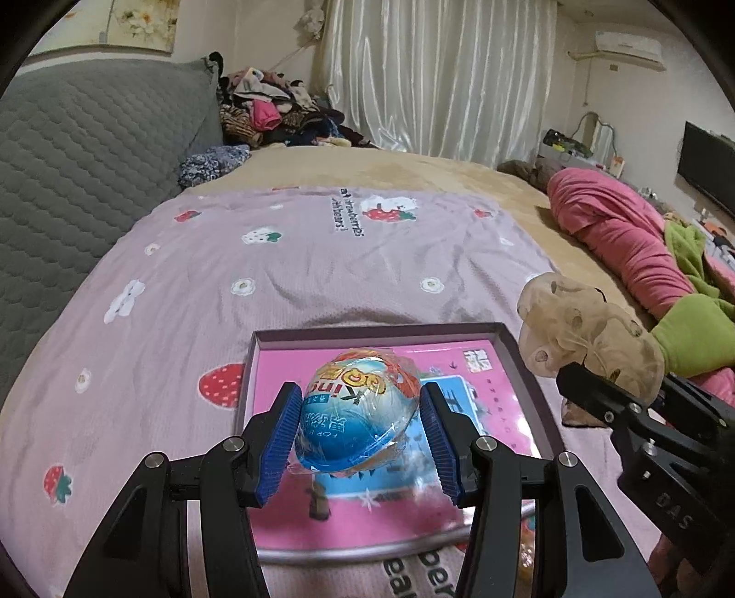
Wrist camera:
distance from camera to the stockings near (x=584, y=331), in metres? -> About 0.099 m from the camera.
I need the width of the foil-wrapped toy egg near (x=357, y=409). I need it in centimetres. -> 4.6 cm, roughly.
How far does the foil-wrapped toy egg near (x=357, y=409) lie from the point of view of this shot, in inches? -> The depth is 4.2 in.
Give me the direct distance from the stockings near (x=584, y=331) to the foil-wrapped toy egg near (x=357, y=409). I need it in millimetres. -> Somewhere around 106 mm.
